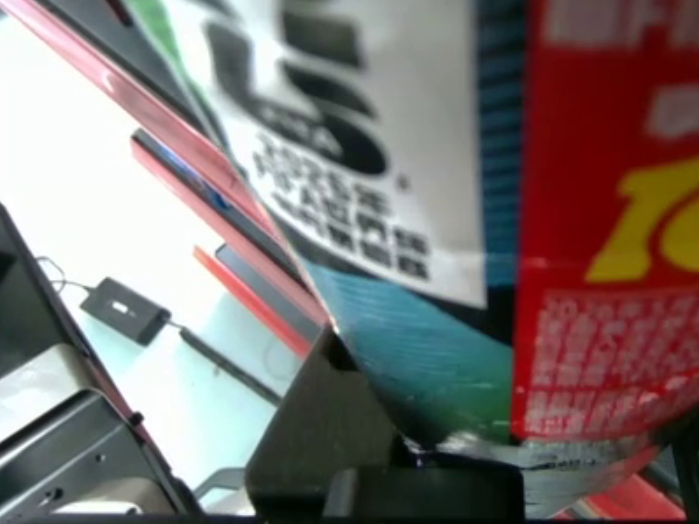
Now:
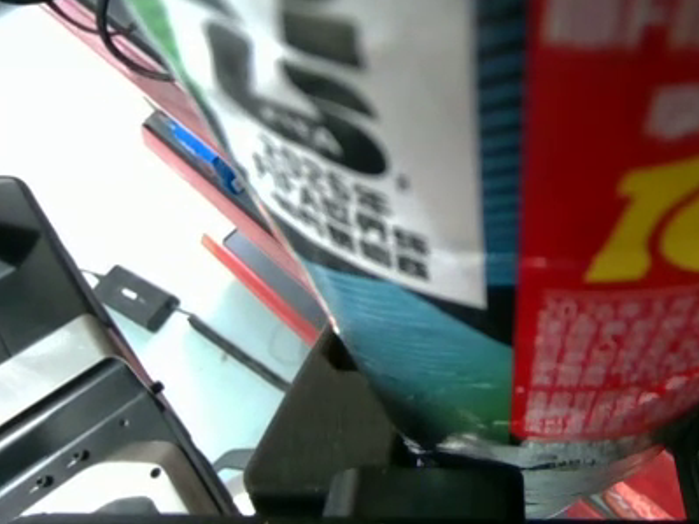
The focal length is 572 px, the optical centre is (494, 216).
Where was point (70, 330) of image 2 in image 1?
[45, 360]
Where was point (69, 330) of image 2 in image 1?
[43, 360]
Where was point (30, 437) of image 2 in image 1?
[1, 474]
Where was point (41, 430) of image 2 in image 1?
[12, 467]
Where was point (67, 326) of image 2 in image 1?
[41, 357]
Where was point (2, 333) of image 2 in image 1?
out of view
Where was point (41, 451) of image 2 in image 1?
[12, 489]
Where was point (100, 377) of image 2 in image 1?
[75, 410]
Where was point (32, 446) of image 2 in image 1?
[3, 483]
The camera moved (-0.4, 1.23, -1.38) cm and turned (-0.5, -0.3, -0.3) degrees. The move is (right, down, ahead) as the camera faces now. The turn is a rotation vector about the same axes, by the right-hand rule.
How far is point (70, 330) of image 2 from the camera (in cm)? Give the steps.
In image 1: (45, 360)
Lens distortion: small
With the camera's turn undone = (45, 360) rotated by (0.5, 0.3, 0.3) degrees = (50, 352)
Shift in y = 352 - 330 = 22 px
Pixels from centre = 352 - 216 = 136 px
Depth = (focal length × move down - pixels from centre × move ahead) / shift = (572 × 1.23 - 136 × (-1.38)) / 22 = (703.56 - (-187.68)) / 22 = 891.24 / 22 = 40.5 cm
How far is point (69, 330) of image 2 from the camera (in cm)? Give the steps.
In image 1: (43, 360)
Lens distortion: small
With the camera's turn undone = (43, 360) rotated by (0.5, 0.3, 0.3) degrees = (48, 352)
Shift in y = 352 - 330 = 22 px
Pixels from centre = 352 - 216 = 136 px
Depth = (focal length × move down - pixels from centre × move ahead) / shift = (572 × 1.23 - 136 × (-1.38)) / 22 = (703.56 - (-187.68)) / 22 = 891.24 / 22 = 40.5 cm
